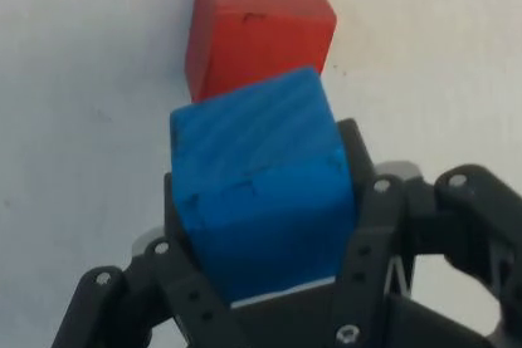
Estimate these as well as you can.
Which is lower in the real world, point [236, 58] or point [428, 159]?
point [428, 159]

